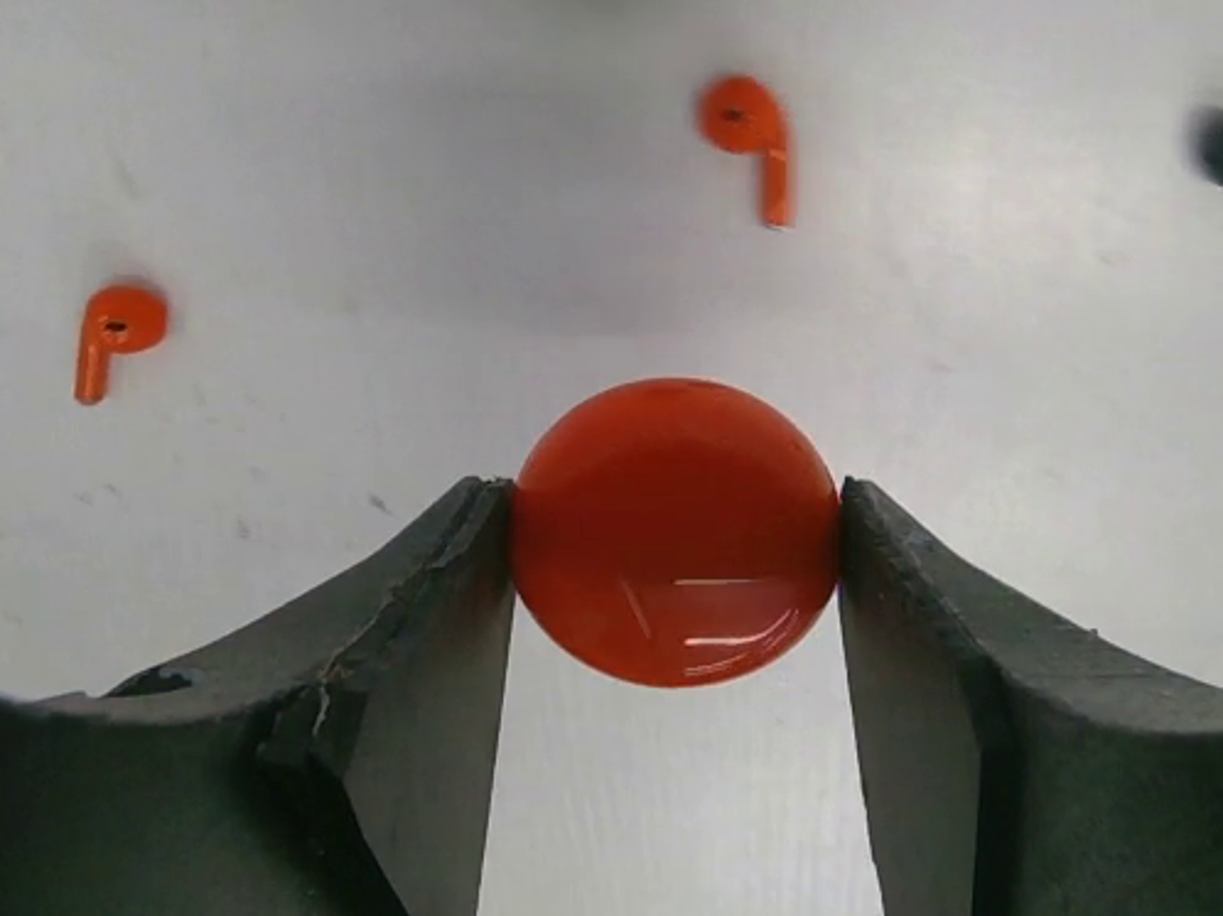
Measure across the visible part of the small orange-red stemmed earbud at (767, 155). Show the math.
Real span ~ 2.8 cm
Endpoints: (718, 84), (795, 195)
Span in the image = sqrt((795 - 718)**2 + (195 - 84)**2) = 135 px
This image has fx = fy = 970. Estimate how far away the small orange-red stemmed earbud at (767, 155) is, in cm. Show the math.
Depth = focal length * real span / span in the image = 970 * 2.8 / 135 = 20.1 cm
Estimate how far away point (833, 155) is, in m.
0.20
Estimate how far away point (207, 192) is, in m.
0.21
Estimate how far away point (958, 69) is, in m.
0.20
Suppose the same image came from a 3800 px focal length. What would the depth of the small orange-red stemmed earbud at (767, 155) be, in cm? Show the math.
Depth = focal length * real span / span in the image = 3800 * 2.8 / 135 = 78.8 cm
